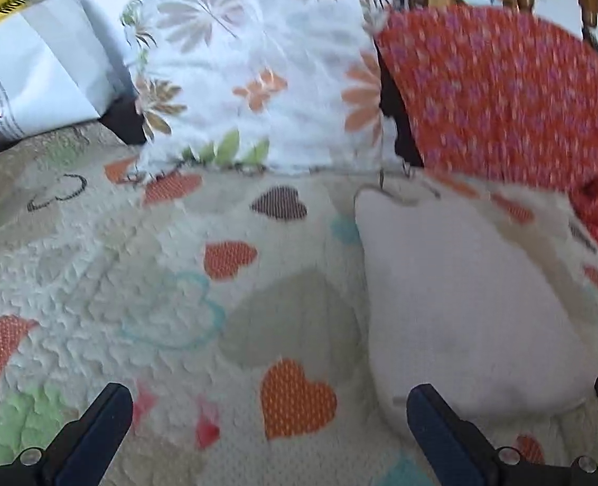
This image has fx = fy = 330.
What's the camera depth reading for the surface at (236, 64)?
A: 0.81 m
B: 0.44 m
B
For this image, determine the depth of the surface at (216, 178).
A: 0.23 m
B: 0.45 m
B
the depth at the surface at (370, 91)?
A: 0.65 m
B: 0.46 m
B
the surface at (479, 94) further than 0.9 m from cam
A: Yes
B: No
B
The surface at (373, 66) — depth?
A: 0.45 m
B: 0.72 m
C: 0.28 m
A
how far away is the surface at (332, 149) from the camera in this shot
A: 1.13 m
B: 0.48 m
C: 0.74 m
B
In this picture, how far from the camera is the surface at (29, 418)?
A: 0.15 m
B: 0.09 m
A
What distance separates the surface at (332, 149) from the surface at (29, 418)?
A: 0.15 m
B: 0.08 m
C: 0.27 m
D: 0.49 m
D
